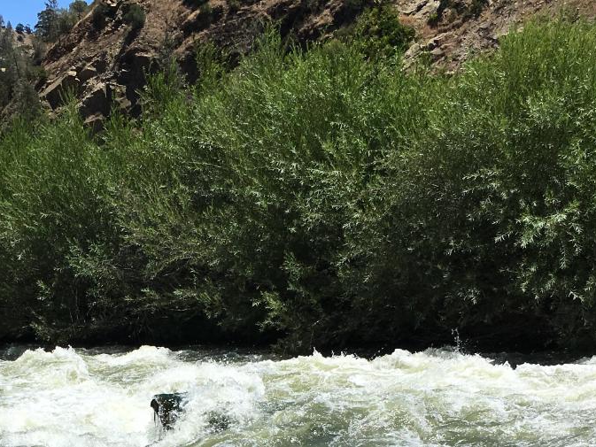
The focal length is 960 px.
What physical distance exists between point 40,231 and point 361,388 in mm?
9891

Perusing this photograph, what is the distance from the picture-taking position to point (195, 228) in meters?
18.3

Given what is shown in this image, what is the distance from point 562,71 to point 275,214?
5336mm

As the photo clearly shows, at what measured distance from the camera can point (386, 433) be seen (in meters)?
10.9

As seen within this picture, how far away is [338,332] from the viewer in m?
17.6

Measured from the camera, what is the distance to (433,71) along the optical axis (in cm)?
2271

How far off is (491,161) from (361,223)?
232cm

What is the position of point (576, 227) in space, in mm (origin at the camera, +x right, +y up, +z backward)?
(3858, -50, -14214)

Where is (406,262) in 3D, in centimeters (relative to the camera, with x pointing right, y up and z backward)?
(173, -63, -1595)

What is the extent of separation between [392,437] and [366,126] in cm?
809

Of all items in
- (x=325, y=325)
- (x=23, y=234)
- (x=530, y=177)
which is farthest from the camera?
(x=23, y=234)

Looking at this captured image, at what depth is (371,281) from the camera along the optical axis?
16.4 m

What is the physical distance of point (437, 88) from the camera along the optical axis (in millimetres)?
17983

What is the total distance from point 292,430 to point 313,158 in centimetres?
729

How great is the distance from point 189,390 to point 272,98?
283 inches

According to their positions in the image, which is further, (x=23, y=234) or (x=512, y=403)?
(x=23, y=234)

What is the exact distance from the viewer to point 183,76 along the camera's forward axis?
24974mm

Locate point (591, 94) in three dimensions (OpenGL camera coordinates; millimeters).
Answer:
(4272, 1912, -14964)

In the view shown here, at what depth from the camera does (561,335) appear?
51.6ft

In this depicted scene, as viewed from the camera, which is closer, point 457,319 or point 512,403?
point 512,403

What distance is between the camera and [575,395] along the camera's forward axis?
41.3 feet

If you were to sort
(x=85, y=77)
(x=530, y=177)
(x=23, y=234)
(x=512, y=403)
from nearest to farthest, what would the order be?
(x=512, y=403) < (x=530, y=177) < (x=23, y=234) < (x=85, y=77)

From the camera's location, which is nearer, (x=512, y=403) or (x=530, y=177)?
(x=512, y=403)
